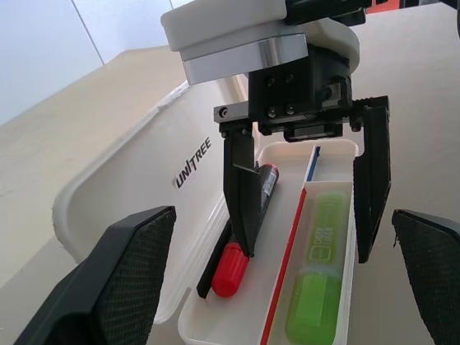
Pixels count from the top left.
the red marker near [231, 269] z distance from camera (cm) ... 19.3
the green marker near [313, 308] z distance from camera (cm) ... 16.3
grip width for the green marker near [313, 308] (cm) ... 2.2
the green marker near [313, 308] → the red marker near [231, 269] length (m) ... 0.055
